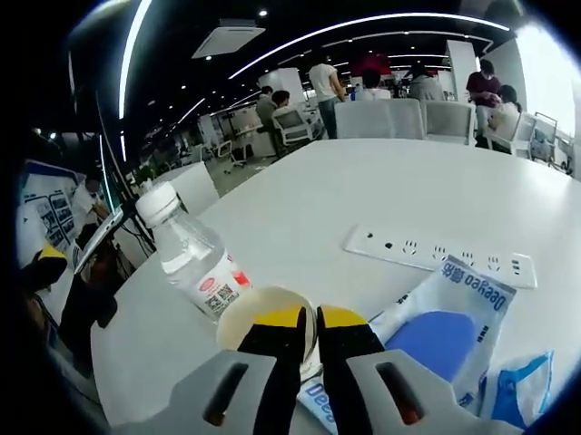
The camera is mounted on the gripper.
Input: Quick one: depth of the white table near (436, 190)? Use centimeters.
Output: Roughly 32.4 cm.
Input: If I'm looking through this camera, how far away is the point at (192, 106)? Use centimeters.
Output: Roughly 433.8 cm.
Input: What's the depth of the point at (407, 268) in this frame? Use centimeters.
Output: Roughly 21.2 cm.
